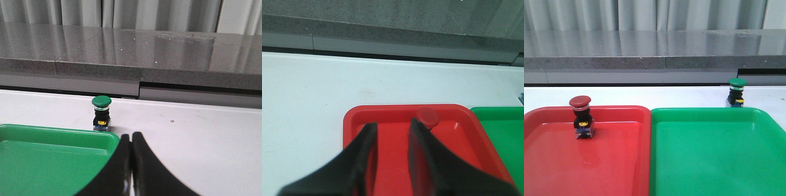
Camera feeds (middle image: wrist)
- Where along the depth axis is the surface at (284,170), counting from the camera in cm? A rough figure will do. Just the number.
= 30
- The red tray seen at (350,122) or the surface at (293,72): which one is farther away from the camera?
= surface at (293,72)
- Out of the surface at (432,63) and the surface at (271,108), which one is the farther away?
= surface at (432,63)
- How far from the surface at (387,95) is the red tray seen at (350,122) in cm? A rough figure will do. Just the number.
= 13
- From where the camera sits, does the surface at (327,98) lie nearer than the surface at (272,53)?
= yep
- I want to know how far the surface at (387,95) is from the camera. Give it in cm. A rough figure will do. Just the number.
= 45
